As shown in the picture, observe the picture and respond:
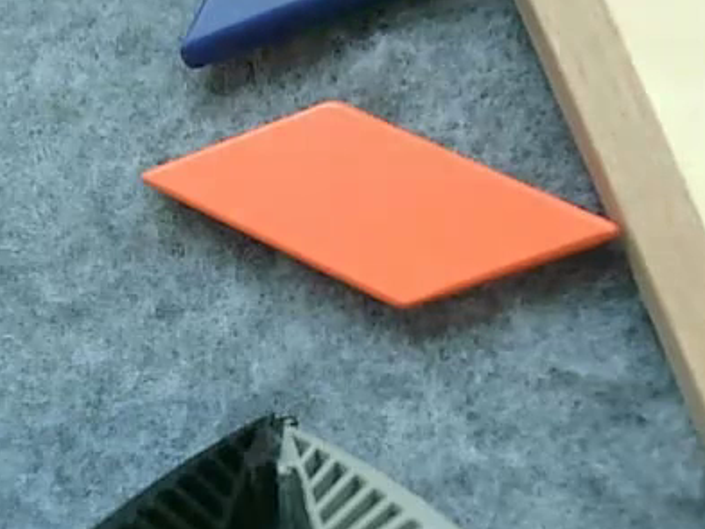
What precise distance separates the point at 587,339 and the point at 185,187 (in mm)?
68

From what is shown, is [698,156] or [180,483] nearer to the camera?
[180,483]

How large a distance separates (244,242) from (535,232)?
0.047 metres

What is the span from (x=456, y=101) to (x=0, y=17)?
0.082 metres

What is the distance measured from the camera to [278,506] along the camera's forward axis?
0.113m

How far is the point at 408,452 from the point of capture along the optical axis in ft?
0.426

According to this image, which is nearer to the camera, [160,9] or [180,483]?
[180,483]

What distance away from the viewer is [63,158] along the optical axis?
5.54 inches

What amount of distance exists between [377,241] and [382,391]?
2.5 centimetres

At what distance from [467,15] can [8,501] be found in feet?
0.370

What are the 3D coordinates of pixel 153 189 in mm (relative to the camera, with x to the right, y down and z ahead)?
(-34, -13, 139)

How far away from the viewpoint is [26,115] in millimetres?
143

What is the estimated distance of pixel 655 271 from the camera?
0.120 metres

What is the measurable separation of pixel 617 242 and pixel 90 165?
0.290 feet

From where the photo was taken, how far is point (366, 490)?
0.102 m

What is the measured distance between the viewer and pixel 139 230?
0.138 metres

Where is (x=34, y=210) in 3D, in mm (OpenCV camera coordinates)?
(-56, -9, 140)

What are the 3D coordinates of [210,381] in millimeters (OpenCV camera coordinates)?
(-24, 20, 134)

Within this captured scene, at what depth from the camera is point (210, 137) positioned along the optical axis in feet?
0.455

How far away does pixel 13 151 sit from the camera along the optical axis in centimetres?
14.2

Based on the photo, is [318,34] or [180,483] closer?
[180,483]
